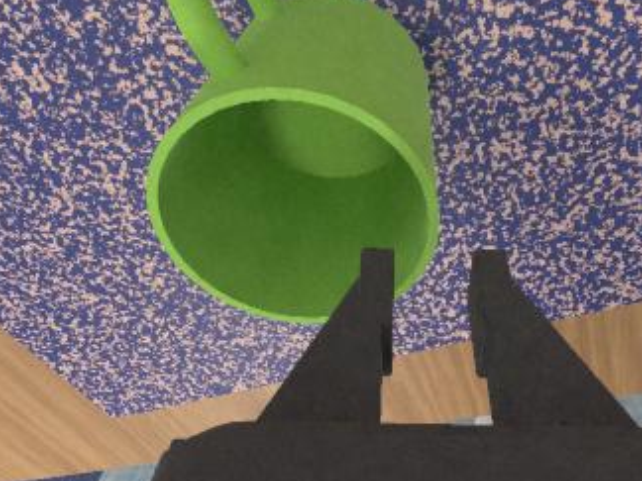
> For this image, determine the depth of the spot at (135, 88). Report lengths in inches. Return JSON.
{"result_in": 9.2}
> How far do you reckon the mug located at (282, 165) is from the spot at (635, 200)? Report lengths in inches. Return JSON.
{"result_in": 6.6}
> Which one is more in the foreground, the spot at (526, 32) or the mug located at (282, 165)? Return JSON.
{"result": "spot at (526, 32)"}
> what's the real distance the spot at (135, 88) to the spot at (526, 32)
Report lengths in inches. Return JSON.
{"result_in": 6.4}
